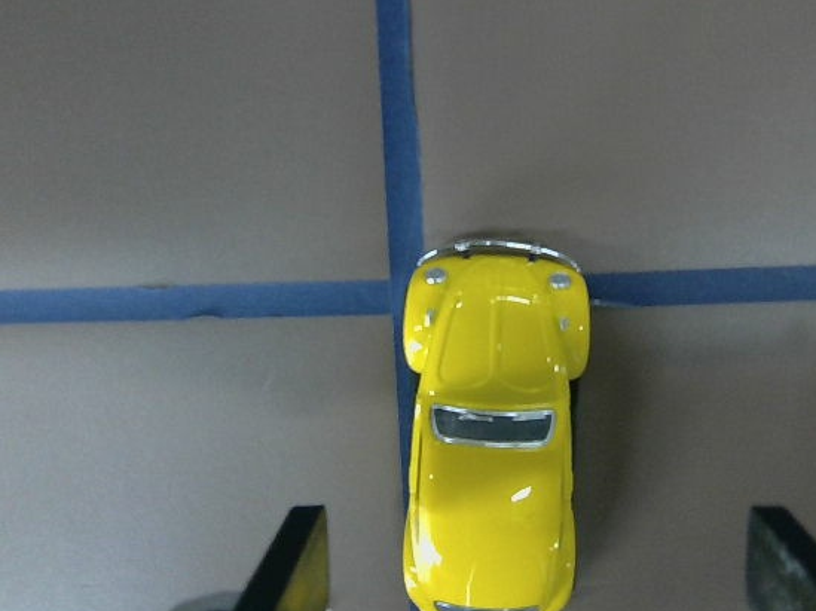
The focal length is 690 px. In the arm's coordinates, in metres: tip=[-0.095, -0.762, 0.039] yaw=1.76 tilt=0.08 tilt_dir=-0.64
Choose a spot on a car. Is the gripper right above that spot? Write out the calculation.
Car: at (489, 482)
Spot straight below the gripper: (532, 521)
Offset right in the image ≈ -0.009 m
Offset up in the image ≈ 0.010 m
Image right, in the arm's axes = (cos(yaw), sin(yaw)) = (cos(1.76), sin(1.76)) = (-0.188, 0.982)
Image up, in the arm's axes = (-sin(yaw), cos(yaw)) = (-0.982, -0.188)
Move = offset right × image right + offset up × image up = -0.009 × (-0.188, 0.982) + 0.010 × (-0.982, -0.188) = (-0.008, -0.011) m
Target = tip + move = (-0.095, -0.762) + (-0.008, -0.011) = (-0.103, -0.773) m
Distance to move = √((-0.008)² + (-0.011)²) = 0.014 m
Lined up (within 0.02 m)? 0.014 < 0.02, so yes
